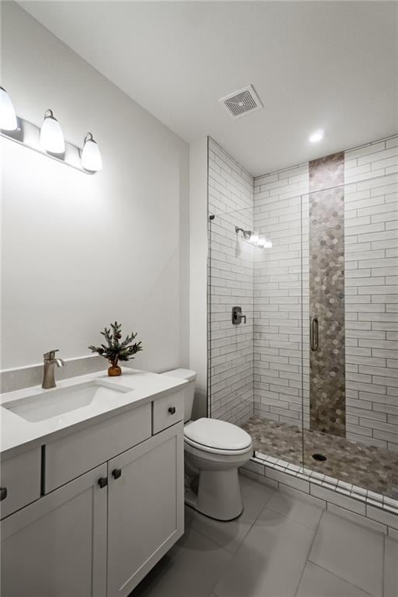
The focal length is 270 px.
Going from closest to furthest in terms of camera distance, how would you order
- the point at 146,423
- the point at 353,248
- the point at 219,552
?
the point at 146,423 → the point at 219,552 → the point at 353,248

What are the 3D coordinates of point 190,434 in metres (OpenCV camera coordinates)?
(-0.06, 0.85, 1.67)

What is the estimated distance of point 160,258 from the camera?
80.3 inches

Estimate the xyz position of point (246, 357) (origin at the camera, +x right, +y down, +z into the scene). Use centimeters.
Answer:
(45, 56, 255)

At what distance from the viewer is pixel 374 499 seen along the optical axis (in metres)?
1.61

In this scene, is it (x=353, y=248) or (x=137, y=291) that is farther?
(x=353, y=248)

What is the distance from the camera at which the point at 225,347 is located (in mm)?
2385

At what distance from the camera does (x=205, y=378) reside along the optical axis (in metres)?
2.21

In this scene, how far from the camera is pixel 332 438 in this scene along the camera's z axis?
7.41 ft

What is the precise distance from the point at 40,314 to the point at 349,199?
2499 mm

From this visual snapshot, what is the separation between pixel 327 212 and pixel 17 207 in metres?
2.28

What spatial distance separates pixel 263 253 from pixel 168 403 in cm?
166

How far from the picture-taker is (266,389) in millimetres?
2549

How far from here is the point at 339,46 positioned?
147 cm

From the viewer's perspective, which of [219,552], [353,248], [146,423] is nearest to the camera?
[146,423]

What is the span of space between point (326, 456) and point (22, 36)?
3.15 m

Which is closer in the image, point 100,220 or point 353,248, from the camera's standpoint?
point 100,220

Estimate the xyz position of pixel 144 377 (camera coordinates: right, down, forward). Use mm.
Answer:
(-301, 434, 1472)

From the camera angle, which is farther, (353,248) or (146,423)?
(353,248)

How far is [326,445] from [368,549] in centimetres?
78

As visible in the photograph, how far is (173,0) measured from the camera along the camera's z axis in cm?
126

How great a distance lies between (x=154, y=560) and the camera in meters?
1.17

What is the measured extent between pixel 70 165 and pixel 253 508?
230cm
